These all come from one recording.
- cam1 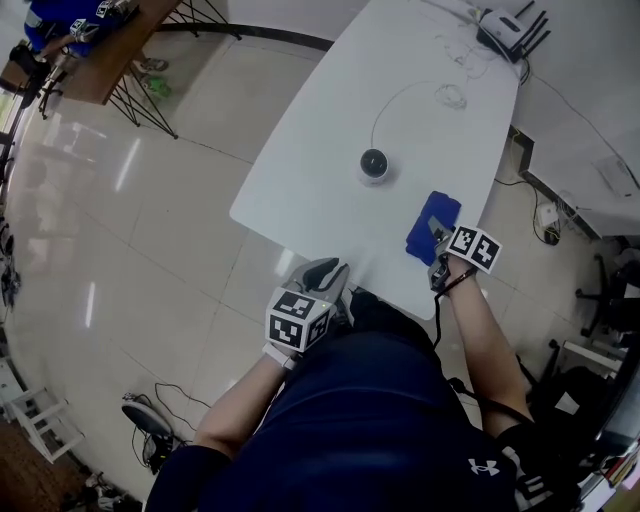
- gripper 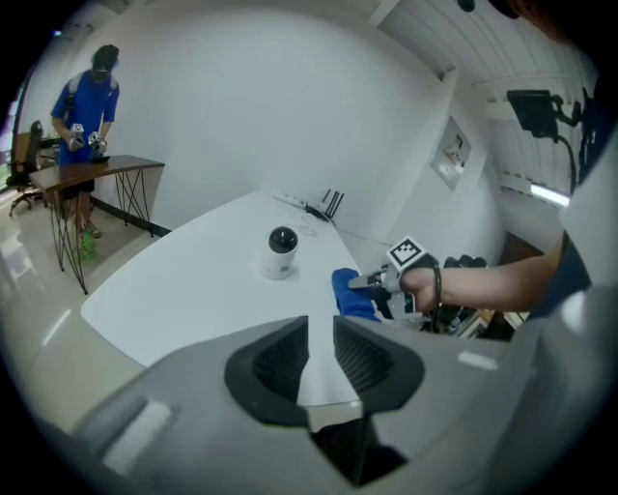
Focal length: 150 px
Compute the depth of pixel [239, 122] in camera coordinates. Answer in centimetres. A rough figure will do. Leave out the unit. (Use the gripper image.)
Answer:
82
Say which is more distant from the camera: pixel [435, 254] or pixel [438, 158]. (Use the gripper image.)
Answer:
pixel [435, 254]
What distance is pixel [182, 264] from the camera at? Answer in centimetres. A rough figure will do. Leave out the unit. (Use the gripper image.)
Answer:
23
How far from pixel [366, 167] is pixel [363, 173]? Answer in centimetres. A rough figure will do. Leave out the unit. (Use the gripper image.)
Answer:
6
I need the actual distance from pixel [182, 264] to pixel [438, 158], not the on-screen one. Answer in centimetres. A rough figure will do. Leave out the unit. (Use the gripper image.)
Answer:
167
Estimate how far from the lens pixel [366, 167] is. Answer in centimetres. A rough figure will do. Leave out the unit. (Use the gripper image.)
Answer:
111
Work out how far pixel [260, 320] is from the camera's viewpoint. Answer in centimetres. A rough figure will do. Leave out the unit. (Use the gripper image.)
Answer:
22
